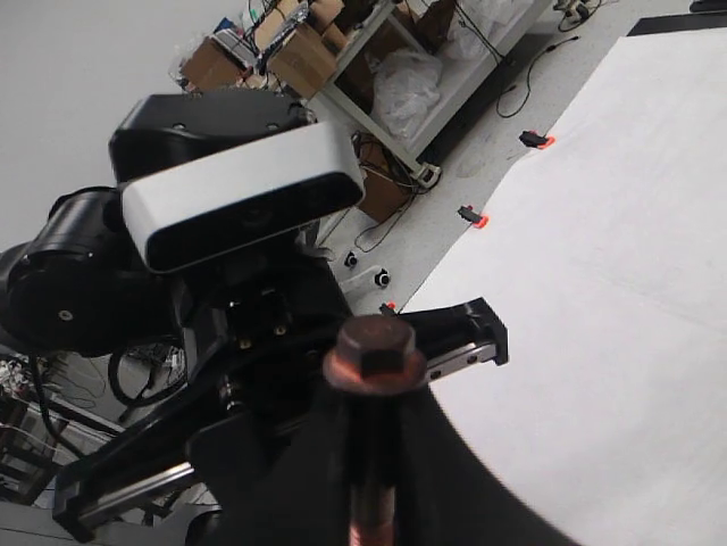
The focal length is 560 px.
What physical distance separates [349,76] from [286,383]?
2.620 metres

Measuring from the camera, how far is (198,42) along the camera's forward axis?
3588 mm

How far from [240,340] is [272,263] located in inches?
1.17

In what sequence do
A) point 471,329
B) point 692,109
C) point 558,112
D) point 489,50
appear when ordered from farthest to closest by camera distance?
point 489,50 > point 558,112 > point 692,109 > point 471,329

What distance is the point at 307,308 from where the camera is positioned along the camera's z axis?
17.9cm

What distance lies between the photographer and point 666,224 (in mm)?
491

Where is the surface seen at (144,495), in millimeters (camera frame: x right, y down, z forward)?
(-72, 79, 183)

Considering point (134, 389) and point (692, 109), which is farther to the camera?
point (134, 389)

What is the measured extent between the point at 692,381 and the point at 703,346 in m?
0.027

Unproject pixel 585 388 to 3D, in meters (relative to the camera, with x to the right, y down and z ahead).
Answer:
(0.176, 0.112, 0.458)

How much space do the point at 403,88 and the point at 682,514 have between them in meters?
2.367

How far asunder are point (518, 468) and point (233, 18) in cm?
382.9

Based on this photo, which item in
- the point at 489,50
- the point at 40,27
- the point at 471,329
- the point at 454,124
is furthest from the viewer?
the point at 40,27

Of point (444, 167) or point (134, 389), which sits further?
point (134, 389)

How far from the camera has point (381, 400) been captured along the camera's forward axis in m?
0.100

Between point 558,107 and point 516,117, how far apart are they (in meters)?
0.227

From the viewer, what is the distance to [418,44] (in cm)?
273.4

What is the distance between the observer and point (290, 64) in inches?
86.18

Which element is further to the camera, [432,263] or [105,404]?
[105,404]

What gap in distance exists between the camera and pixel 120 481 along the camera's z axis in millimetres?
183

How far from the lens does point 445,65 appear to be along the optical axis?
8.657ft

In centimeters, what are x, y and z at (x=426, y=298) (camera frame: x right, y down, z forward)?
(7.4, 6.1, 70.8)

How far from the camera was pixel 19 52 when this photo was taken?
3.394 m
